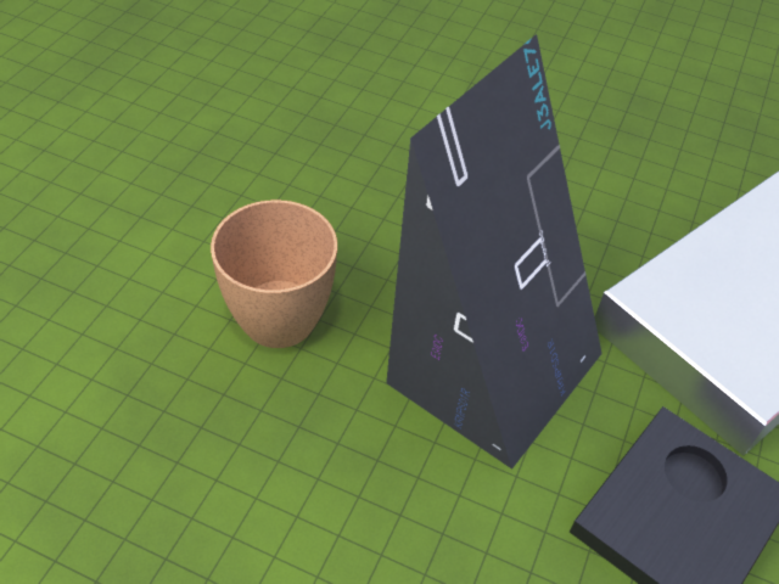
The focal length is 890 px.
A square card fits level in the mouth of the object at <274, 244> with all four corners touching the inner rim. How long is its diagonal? 5 centimeters
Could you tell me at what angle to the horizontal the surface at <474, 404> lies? 90 degrees
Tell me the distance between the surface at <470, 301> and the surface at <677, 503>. 12 centimeters
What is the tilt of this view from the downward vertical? 40 degrees
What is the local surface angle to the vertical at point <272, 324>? 9 degrees
